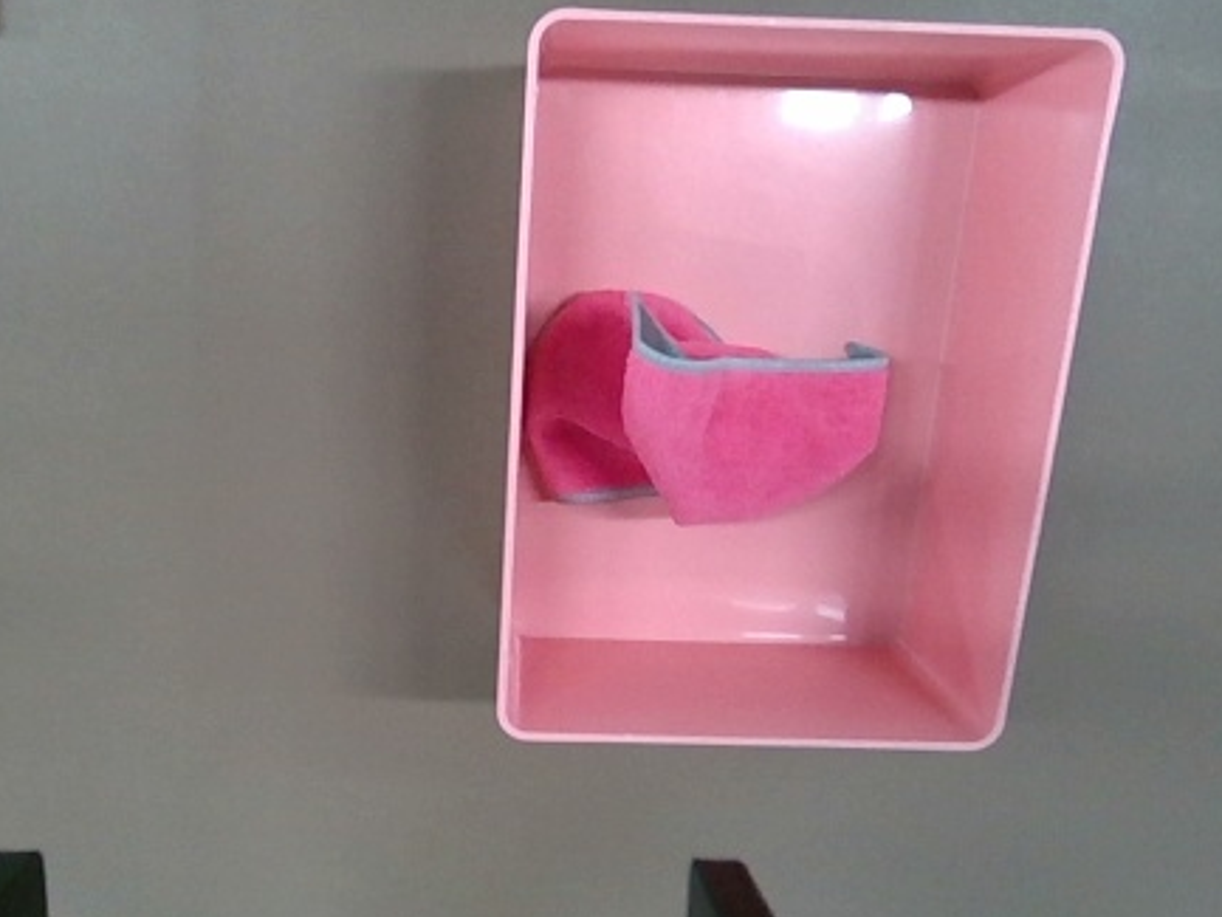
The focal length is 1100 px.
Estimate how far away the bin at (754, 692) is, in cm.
50.5
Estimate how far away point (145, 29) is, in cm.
52.5
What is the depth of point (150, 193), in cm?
54.5
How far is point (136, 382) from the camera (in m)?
0.57
